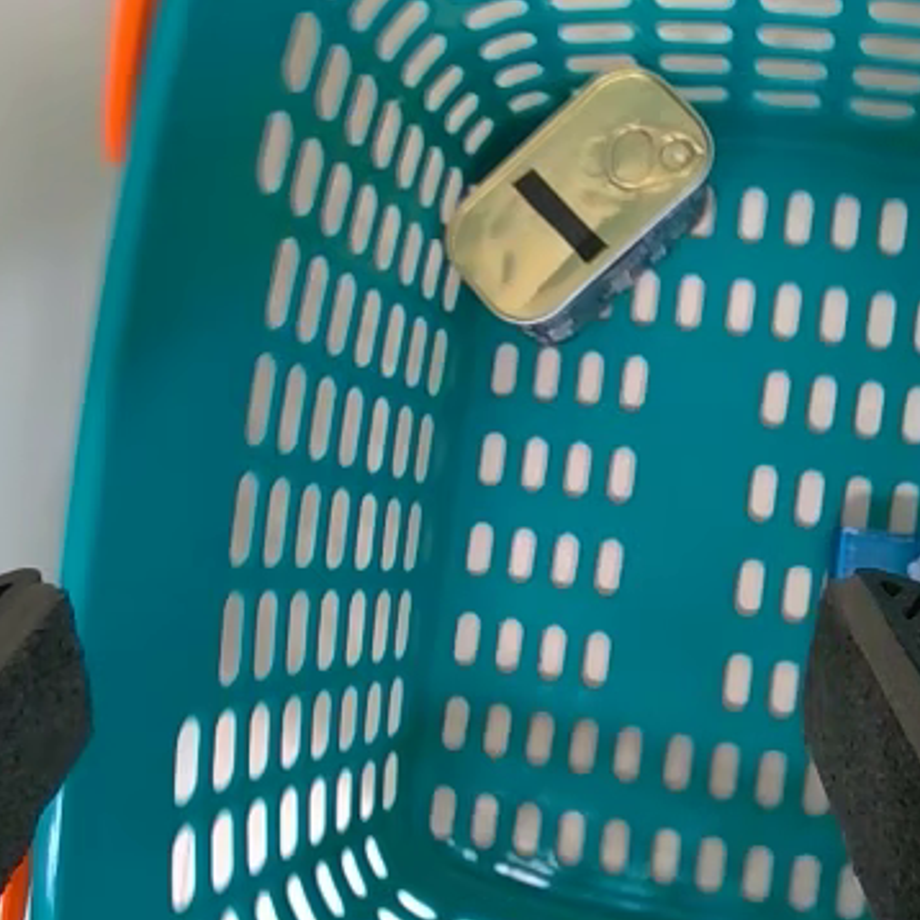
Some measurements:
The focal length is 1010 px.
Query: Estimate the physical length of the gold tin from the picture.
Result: 10.1 cm.
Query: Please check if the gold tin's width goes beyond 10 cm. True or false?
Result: False.
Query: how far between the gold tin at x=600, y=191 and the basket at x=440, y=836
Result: 26.3 cm.
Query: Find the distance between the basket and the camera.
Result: 41.4 cm.
